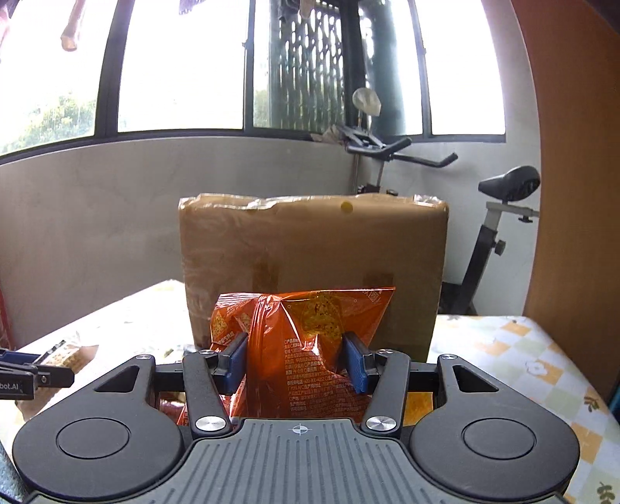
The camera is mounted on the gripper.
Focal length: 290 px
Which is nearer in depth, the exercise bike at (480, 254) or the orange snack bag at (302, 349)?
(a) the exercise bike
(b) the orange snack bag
(b)
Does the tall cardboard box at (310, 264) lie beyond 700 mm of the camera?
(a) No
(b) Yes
(a)
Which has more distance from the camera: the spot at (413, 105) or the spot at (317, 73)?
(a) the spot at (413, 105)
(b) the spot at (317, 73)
(b)
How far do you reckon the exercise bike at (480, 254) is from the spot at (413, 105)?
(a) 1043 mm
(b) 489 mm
(a)
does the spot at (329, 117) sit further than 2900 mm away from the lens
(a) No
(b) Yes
(a)
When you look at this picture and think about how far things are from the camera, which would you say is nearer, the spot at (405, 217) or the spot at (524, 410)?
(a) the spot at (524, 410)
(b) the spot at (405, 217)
(a)
